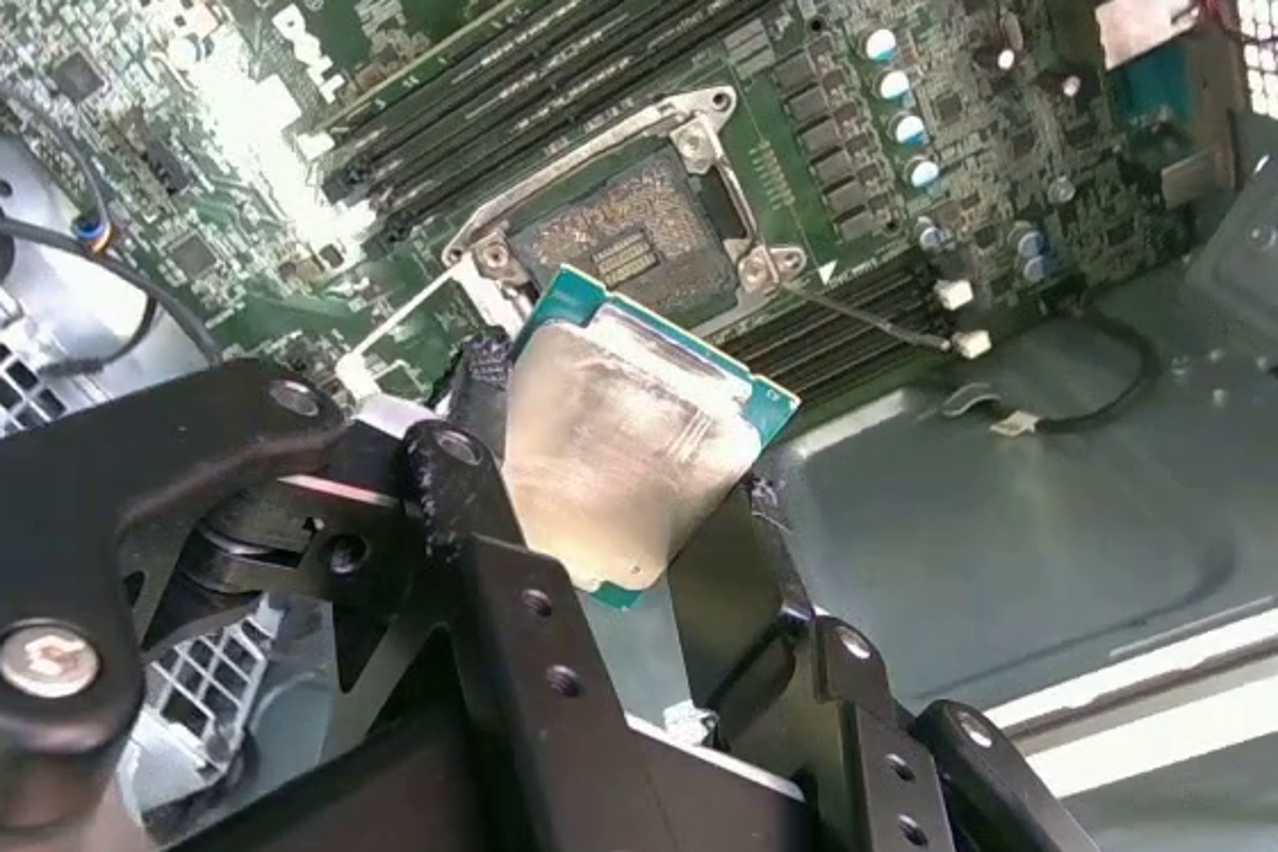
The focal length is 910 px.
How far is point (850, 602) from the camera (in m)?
0.263
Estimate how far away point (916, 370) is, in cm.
31.4
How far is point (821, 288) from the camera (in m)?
0.298
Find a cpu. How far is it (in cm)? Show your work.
Pixel: (652, 392)
Edges: (507, 385), (712, 504)
Size in pixels = √((712 - 507)² + (504 - 385)²) = 237 px
Actual size ≈ 4.0 cm
Distance = focal length · actual size / size in pixels = 910 · 4.0 / 237 = 15.4 cm
